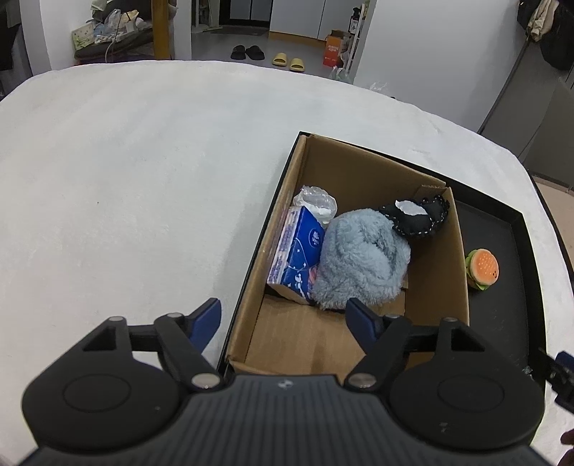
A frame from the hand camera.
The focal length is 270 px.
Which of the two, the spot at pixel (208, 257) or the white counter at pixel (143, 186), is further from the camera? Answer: The white counter at pixel (143, 186)
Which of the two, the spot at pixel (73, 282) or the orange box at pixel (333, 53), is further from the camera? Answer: The orange box at pixel (333, 53)
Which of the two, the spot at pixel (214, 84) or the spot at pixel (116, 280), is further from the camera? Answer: The spot at pixel (214, 84)
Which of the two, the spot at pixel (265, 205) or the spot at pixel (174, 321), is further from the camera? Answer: The spot at pixel (265, 205)
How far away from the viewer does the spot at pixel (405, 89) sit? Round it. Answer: 124 centimeters
